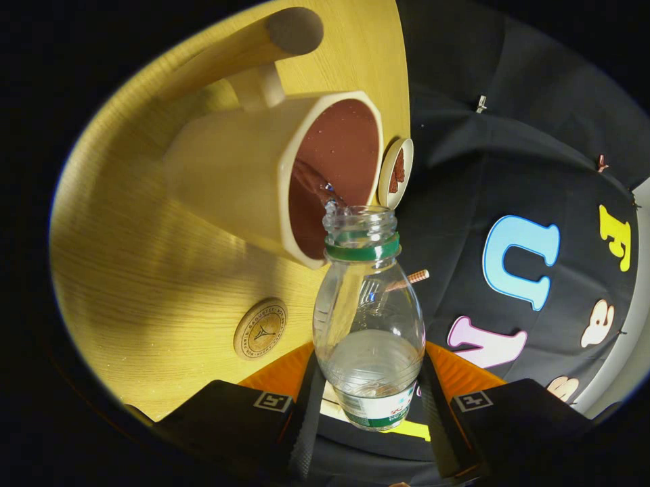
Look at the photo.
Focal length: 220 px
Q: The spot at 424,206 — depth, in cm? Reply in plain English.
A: The spot at 424,206 appears at a camera distance of 65.1 centimetres.
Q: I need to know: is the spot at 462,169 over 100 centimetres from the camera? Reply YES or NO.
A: NO.
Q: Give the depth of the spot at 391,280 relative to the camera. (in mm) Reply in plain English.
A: In this image, the depth of the spot at 391,280 is roughly 87 millimetres.
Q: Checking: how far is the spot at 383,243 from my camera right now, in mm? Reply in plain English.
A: From where the picture was taken, the spot at 383,243 is about 81 millimetres away.
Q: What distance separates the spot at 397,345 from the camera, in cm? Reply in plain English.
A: In camera coordinates, the spot at 397,345 has a depth of 8.4 centimetres.
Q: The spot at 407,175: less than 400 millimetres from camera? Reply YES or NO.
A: NO.
